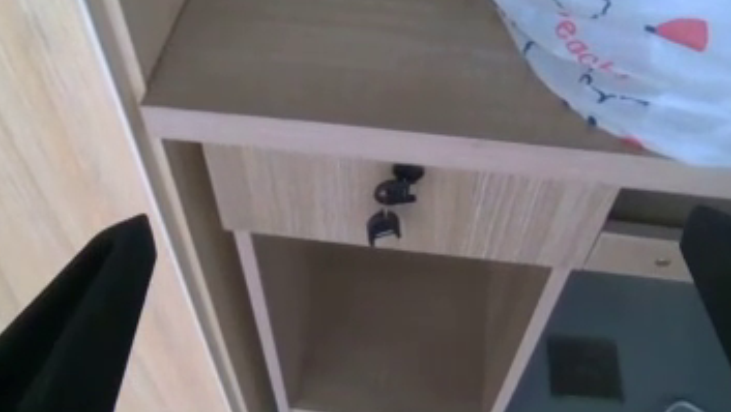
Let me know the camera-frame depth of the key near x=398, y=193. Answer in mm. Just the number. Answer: 476
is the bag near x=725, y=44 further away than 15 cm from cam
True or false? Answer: True.
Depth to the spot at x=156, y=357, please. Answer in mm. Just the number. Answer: 728
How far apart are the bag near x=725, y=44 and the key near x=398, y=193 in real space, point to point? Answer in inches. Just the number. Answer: 8.3
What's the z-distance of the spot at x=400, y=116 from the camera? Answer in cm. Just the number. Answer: 44.9
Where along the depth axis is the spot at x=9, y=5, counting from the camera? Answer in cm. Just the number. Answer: 39.8
